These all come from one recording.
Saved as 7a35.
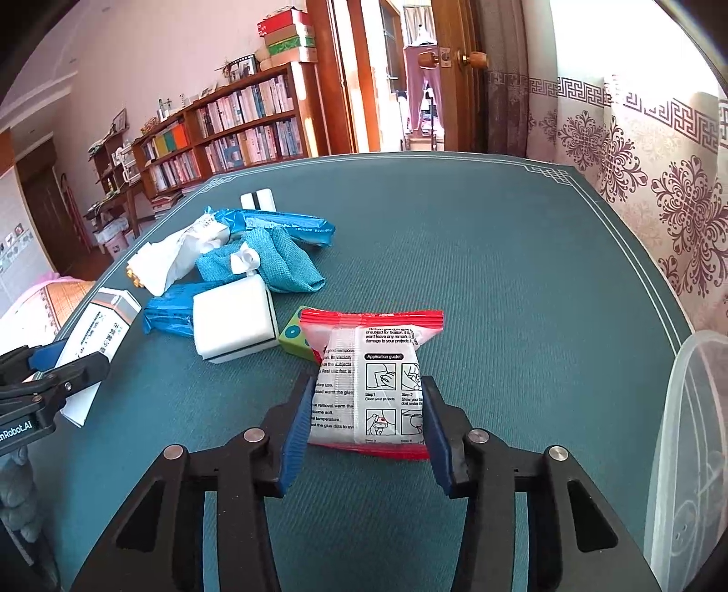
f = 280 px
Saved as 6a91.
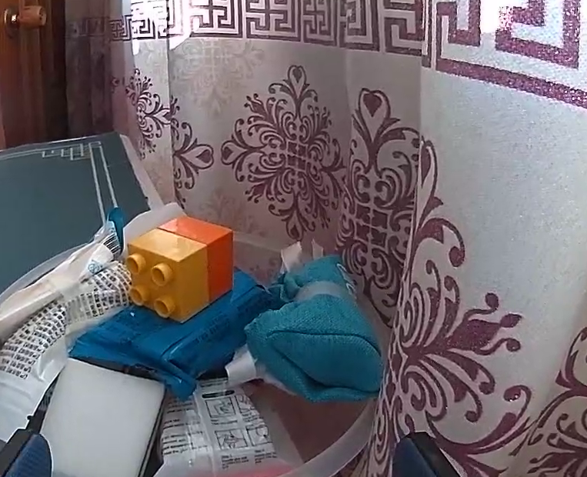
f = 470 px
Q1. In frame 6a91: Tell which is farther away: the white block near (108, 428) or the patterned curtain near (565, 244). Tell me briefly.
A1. Probably the white block.

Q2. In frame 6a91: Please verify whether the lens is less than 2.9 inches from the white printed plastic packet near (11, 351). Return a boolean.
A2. false

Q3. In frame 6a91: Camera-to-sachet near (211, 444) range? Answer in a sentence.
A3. The camera is 7.1 inches from the sachet near (211, 444).

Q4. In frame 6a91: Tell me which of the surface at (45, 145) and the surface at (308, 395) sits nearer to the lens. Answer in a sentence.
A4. The surface at (308, 395) is the nearer one.

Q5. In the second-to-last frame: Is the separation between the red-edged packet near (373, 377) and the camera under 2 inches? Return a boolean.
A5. false

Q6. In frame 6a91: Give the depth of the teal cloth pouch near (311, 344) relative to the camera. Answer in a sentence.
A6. Its depth is about 7.9 inches.

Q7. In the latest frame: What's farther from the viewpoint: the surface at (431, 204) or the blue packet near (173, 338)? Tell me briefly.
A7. Looks like the blue packet near (173, 338).

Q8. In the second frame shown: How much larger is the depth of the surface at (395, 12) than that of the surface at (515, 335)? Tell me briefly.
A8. Looks like 4.0 inches.

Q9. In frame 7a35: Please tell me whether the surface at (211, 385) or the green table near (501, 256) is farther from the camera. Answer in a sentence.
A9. The green table near (501, 256) is deeper.

